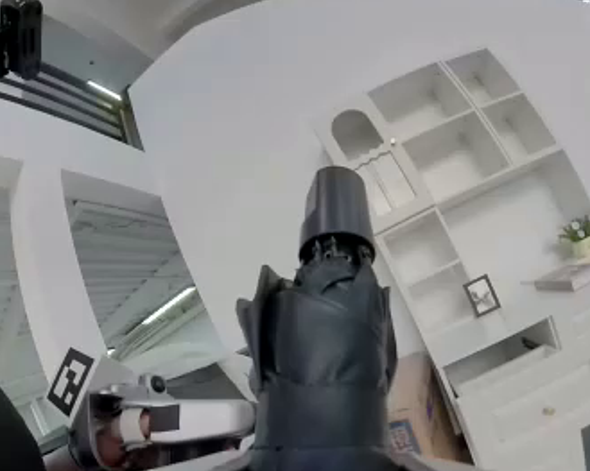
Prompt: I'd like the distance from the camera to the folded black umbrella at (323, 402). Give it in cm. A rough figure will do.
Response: 8

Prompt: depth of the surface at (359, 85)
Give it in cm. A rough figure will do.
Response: 165

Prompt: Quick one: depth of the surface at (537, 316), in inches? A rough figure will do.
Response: 25

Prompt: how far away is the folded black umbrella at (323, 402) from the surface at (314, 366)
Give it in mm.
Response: 13

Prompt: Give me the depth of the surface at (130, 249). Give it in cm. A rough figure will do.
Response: 276

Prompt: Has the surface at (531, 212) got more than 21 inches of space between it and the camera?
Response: yes

